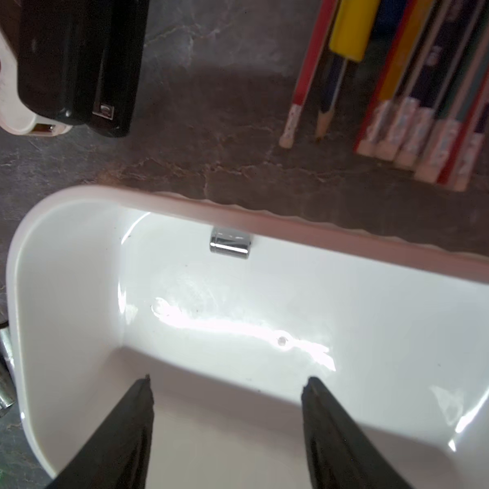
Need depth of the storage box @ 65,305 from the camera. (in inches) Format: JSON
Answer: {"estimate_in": 6.1}
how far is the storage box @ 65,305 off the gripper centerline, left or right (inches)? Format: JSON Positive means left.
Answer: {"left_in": 3.5}
